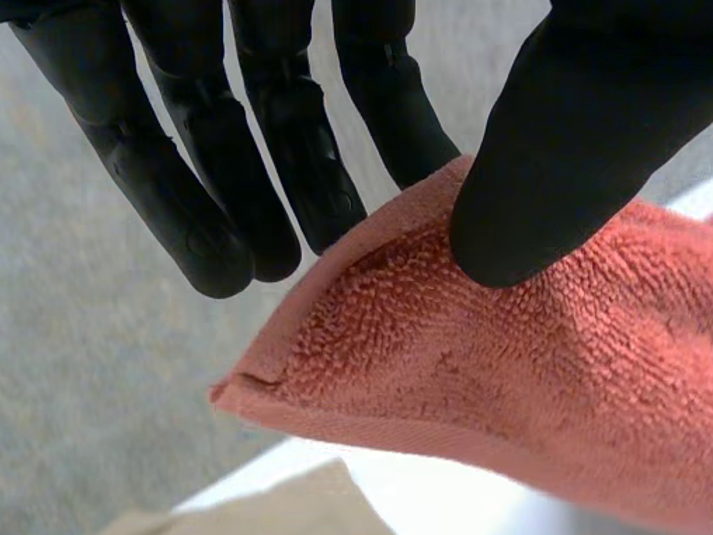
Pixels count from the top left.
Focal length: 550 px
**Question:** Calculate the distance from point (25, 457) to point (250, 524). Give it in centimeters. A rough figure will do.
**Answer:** 30 centimeters

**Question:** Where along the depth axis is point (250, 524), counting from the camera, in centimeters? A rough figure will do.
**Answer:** 47 centimeters

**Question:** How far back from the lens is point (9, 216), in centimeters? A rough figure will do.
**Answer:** 56 centimeters

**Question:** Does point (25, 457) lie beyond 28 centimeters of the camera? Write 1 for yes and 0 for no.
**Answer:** 1

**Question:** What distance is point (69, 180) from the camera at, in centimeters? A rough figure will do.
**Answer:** 57 centimeters

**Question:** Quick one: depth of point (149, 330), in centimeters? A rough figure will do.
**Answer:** 62 centimeters

